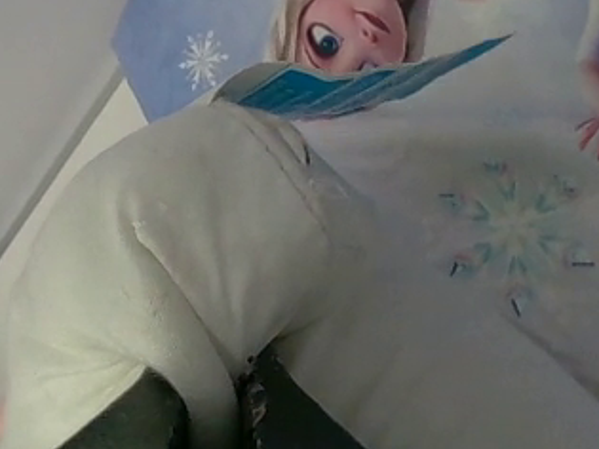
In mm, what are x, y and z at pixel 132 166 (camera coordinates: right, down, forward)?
(-29, -10, 127)

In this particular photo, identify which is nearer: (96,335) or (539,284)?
(96,335)

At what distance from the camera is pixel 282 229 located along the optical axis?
125 mm

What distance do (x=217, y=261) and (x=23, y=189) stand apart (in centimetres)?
72.4

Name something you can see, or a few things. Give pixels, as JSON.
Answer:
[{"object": "small blue tag", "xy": [364, 84]}]

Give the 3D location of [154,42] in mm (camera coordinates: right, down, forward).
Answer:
(-92, -115, 465)

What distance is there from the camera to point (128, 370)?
116mm

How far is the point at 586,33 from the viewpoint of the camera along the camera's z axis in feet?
0.947

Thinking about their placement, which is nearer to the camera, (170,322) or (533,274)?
(170,322)

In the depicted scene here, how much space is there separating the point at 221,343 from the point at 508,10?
24.4 centimetres

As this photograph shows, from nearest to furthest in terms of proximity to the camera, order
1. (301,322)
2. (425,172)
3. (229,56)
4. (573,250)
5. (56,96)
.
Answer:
(301,322) < (573,250) < (425,172) < (229,56) < (56,96)

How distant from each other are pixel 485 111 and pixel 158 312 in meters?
0.232

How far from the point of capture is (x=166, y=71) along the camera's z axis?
1.500 feet

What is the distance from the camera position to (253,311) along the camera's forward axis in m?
0.119

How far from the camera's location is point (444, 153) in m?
0.327

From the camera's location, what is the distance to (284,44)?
1.281 ft

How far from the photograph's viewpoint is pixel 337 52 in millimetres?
371

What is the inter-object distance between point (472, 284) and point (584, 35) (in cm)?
10.5
